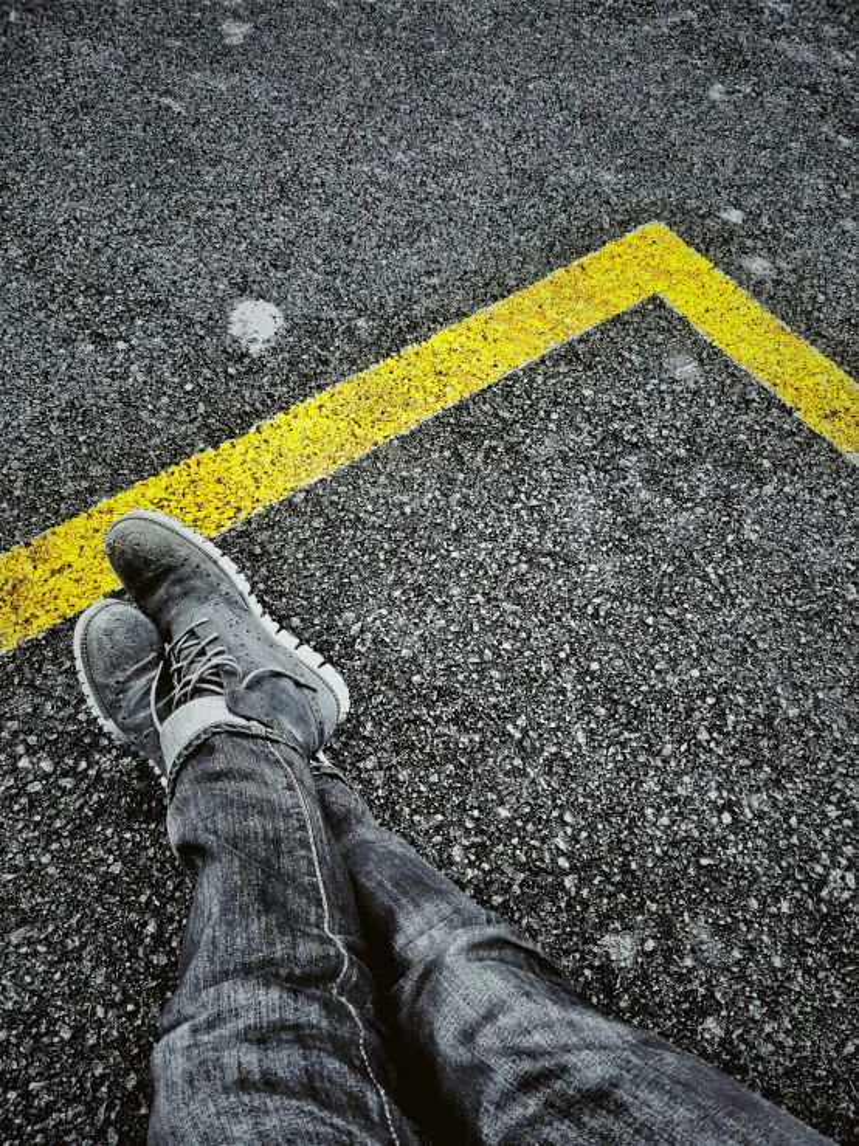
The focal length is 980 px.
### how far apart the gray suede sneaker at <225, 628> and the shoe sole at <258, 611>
Approximately 1.6 in.

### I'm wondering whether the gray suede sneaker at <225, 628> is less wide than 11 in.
Yes.

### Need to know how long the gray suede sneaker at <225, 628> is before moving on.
Best guess, 10.7 in.

